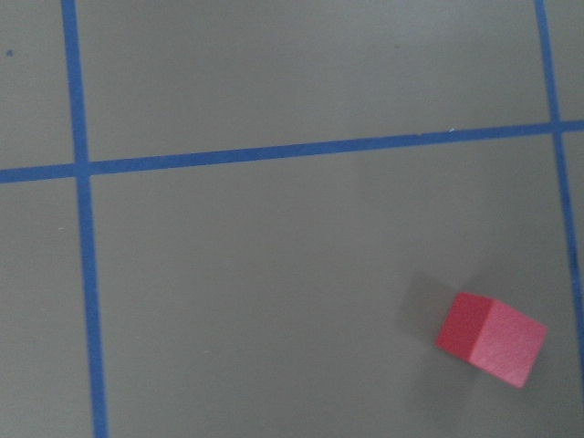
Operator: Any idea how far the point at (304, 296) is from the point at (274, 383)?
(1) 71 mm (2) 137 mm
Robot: 1
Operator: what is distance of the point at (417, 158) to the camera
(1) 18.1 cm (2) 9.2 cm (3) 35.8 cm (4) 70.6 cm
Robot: 3
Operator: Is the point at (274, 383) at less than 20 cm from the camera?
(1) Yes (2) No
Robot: 2
